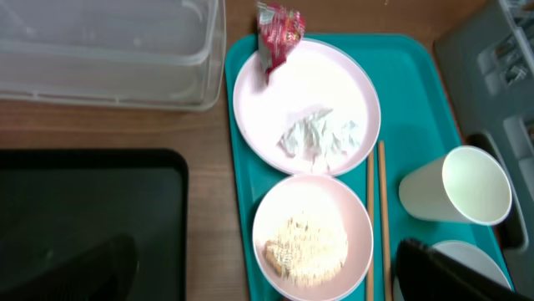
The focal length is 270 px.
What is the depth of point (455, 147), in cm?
36.1
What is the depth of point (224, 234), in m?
0.29
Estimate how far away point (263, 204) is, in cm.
26.1
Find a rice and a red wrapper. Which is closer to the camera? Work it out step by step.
Rice: at (306, 249), depth: about 28.2 cm
Red wrapper: at (280, 21), depth: about 34.6 cm
Comparison: 28.2 < 34.6
Closer to the camera: rice
